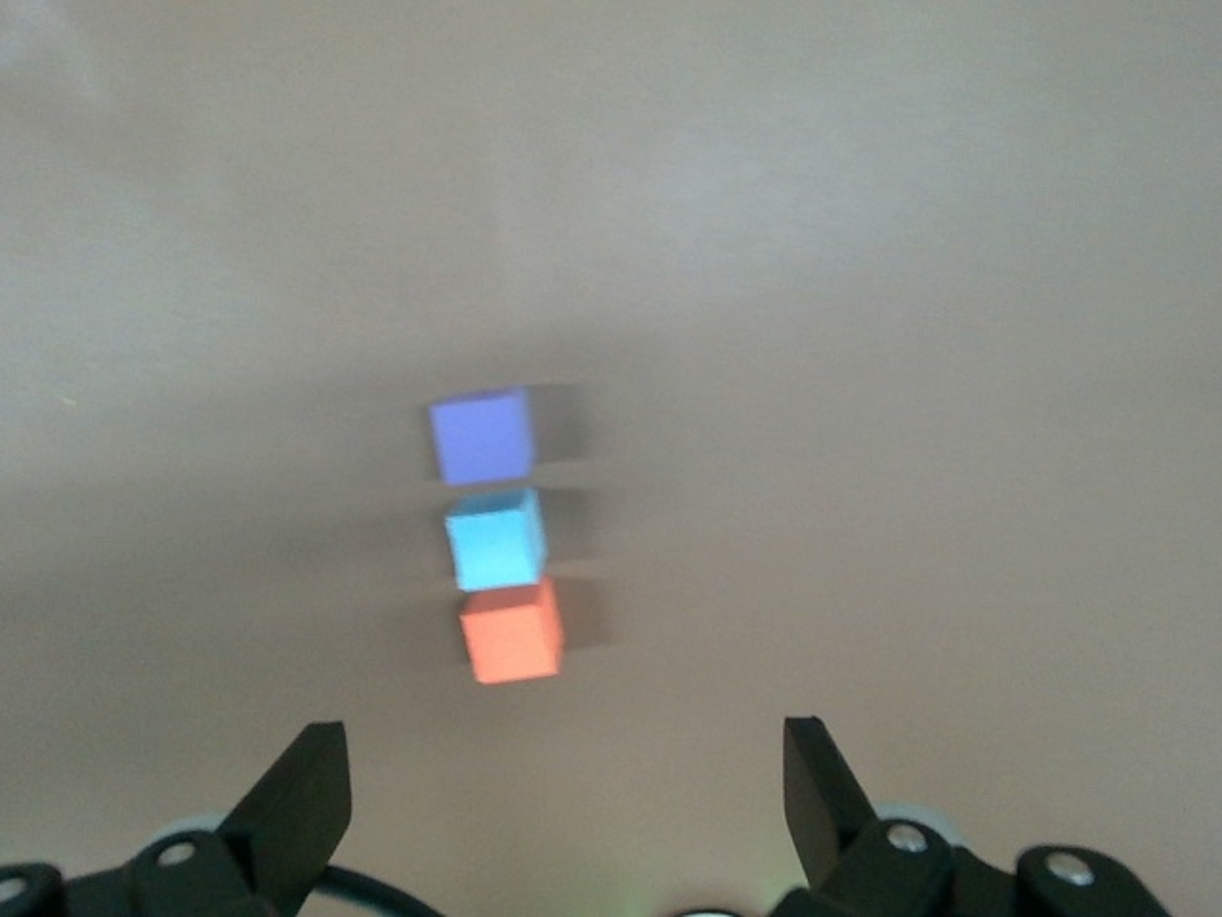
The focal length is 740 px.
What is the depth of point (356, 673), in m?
0.66
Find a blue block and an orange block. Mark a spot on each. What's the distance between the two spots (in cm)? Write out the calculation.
Blue block: pixel (482, 428), depth: about 53.8 cm
Orange block: pixel (510, 625), depth: about 57.8 cm
Difference in the image plane: about 15.3 cm
Depth difference = 57.8 - 53.8 = 4.0 cm
Straight-line distance = sqrt(difference in the image plane^2 + depth difference^2) = sqrt(15.3^2 + 4.0^2) = 15.8 cm
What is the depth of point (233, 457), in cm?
61.5
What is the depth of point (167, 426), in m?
0.61
